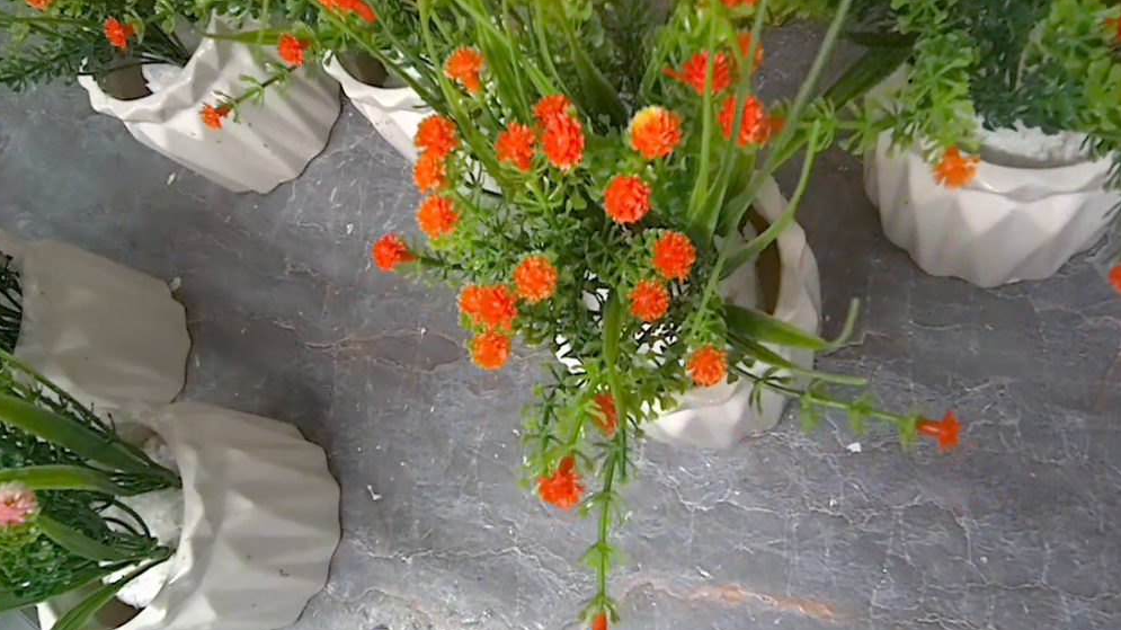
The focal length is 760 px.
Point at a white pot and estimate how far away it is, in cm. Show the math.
Position in the image: (255, 514)
Opposite edges: (148, 527), (322, 587)
Size in pixels = sqrt((322 - 148)**2 + (587 - 527)**2) = 184 px
Real size ~ 7.4 cm
Depth = focal length * real size / size in pixels = 760 * 7.4 / 184 = 30.6 cm
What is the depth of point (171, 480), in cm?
28.6
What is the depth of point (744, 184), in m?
0.16
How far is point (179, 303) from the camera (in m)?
0.40
